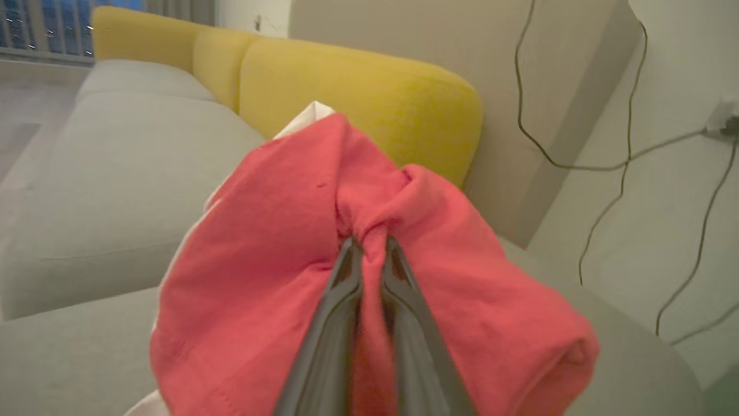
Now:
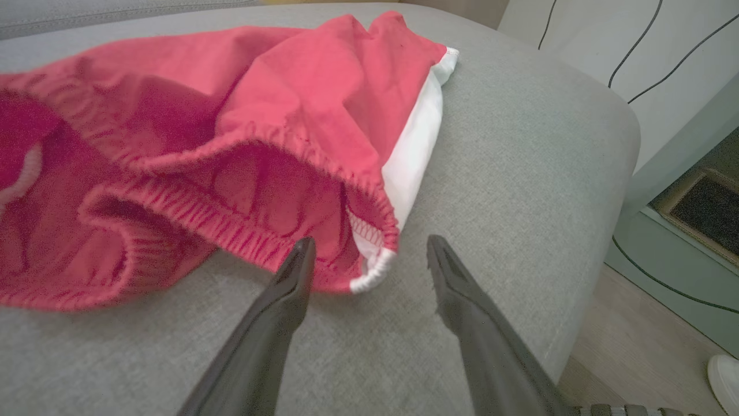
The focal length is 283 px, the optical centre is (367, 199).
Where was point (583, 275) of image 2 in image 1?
out of view
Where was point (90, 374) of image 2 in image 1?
out of view
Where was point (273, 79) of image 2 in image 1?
out of view
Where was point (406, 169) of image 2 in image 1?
out of view
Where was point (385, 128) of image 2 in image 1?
out of view
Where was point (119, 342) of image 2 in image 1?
out of view
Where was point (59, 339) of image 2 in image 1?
out of view
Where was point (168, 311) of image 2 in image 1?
out of view
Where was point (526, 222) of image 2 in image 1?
out of view
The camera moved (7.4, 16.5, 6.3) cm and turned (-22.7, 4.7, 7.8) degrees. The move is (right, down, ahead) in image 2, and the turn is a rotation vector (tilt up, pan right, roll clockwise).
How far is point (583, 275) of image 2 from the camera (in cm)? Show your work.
Same point in image 1: out of view, so can't triangulate
Depth by eye ≈ 18.2 cm
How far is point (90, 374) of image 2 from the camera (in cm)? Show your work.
Same point in image 1: out of view, so can't triangulate
Depth by eye ≈ 8.5 cm
